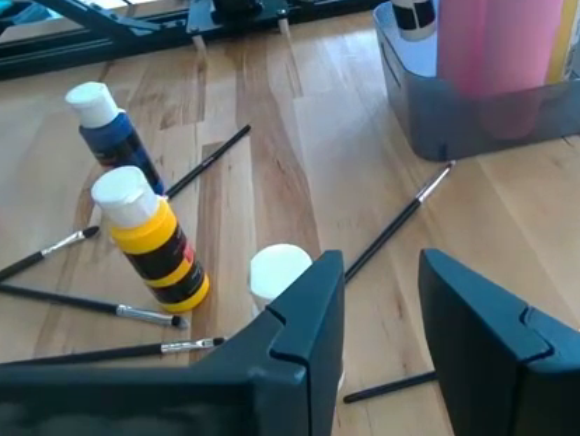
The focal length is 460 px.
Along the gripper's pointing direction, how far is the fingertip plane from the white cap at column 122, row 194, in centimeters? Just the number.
11.6
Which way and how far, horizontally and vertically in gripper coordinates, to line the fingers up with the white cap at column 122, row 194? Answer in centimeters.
left 12.3 and down 2.7
